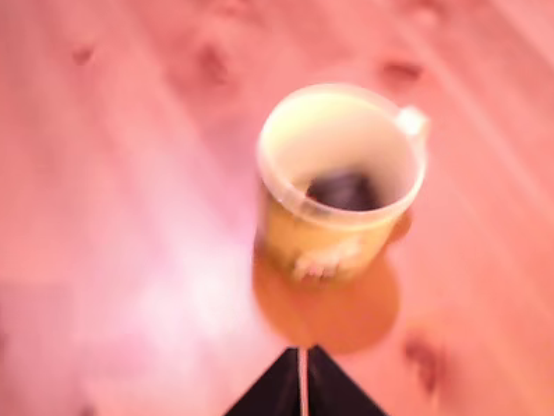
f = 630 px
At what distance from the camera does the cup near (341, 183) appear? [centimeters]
34.0

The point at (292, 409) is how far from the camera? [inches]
4.0

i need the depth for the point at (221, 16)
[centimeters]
46.1

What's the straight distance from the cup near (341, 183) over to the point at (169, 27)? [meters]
0.192

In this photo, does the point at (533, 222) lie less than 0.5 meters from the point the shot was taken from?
yes

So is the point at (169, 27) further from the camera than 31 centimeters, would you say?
yes

